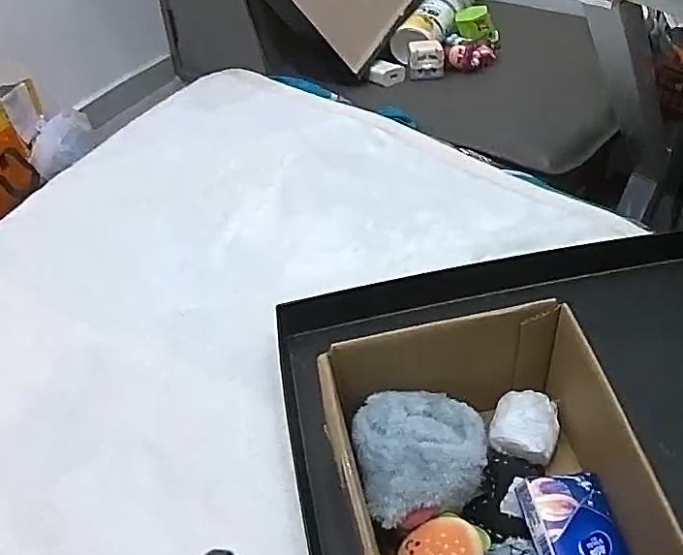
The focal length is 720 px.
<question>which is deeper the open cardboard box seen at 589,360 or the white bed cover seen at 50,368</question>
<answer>white bed cover</answer>
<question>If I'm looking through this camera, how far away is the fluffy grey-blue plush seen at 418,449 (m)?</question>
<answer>0.395</answer>
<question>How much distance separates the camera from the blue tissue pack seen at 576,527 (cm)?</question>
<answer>37.9</answer>
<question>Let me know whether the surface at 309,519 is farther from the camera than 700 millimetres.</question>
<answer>No</answer>
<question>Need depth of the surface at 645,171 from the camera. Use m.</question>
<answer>0.906</answer>
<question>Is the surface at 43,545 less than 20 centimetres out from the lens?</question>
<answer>No</answer>
